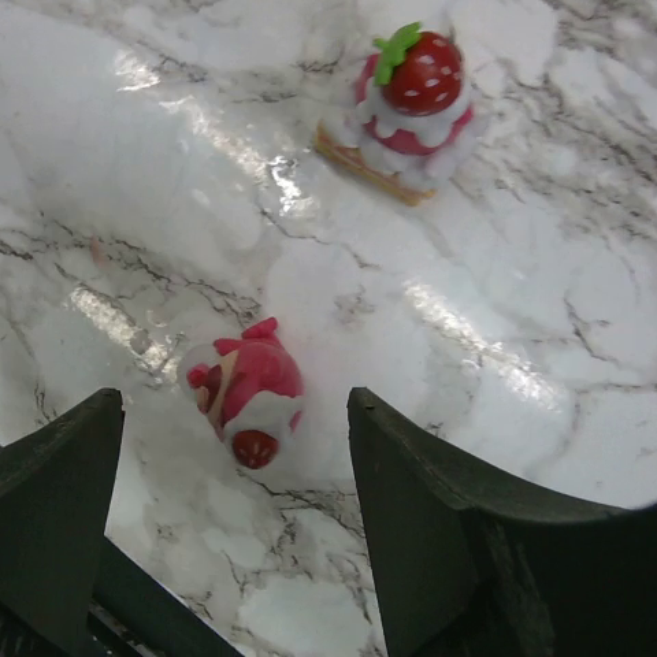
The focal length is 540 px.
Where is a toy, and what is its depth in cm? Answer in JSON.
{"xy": [244, 382], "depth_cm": 16.4}
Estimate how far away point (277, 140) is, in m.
0.21
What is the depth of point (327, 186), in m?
0.21
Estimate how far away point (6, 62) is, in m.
0.22
